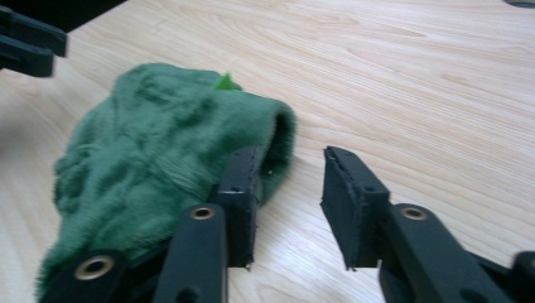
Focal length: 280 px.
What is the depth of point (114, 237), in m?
0.137
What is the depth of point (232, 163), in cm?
9.2
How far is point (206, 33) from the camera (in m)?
0.358
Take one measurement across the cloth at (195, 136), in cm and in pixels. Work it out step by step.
True size ~ 16.4 cm
Endpoints: (54, 196), (280, 101)
Size in the image = sqrt((280 - 54)**2 + (196 - 101)**2) = 245 px
